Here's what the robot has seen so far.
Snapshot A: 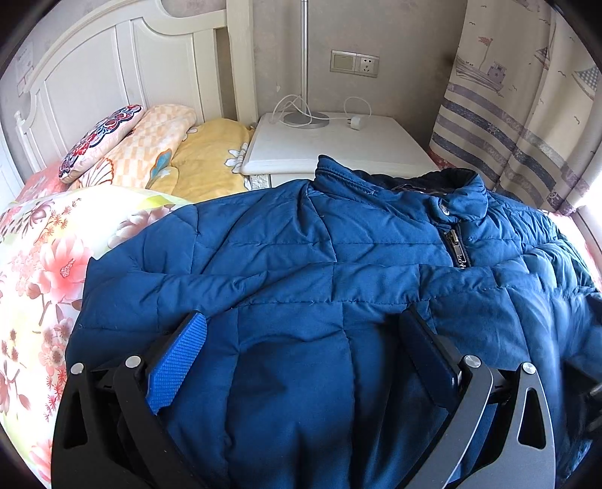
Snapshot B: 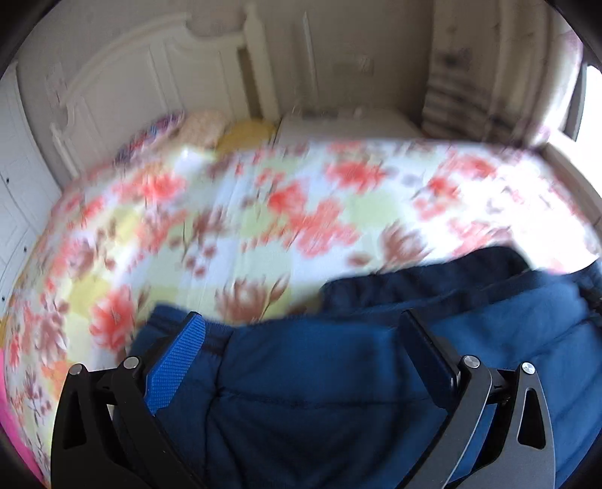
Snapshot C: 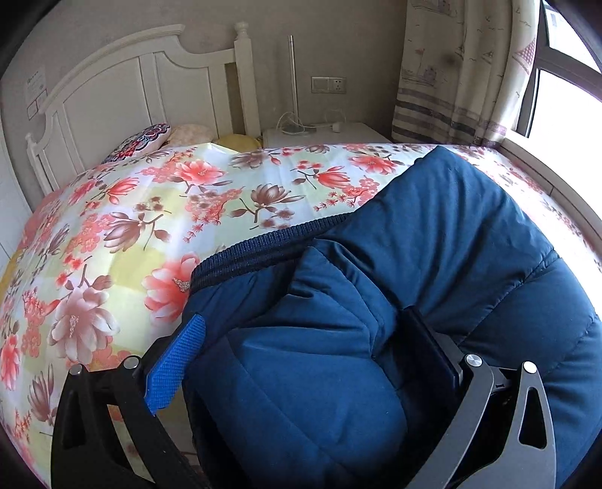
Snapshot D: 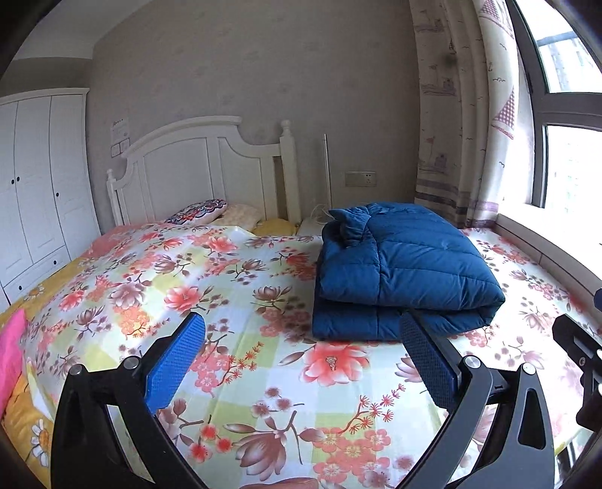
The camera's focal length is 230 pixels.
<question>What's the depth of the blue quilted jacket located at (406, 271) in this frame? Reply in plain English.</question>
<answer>9.6 in from the camera.</answer>
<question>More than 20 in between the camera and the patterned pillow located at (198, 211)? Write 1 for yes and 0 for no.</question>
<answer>1</answer>
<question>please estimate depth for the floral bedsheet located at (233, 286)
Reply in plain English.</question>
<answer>About 16.3 in from the camera.</answer>
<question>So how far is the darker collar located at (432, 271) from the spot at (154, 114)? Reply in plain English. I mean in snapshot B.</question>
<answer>They're about 48.9 in apart.</answer>
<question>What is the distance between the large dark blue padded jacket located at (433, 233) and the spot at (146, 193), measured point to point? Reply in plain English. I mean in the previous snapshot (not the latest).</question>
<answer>Roughly 12.7 in.</answer>
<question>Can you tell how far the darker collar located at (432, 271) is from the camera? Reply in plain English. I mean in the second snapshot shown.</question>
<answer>Looks like 6.3 in.</answer>
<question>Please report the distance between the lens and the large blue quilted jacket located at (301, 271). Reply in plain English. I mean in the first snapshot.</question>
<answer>Somewhere near 5.1 in.</answer>
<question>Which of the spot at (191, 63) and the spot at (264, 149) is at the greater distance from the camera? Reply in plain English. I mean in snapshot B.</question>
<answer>The spot at (191, 63) sits farther back.</answer>
